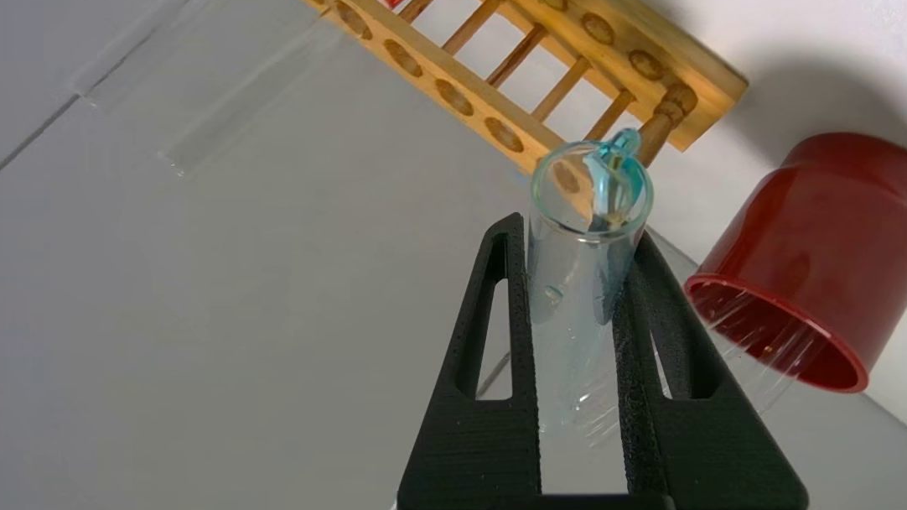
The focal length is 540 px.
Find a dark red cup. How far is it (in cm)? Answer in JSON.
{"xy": [826, 248], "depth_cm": 21.0}
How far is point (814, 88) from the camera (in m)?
0.229
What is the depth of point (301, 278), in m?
0.425
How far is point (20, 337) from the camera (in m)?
0.395
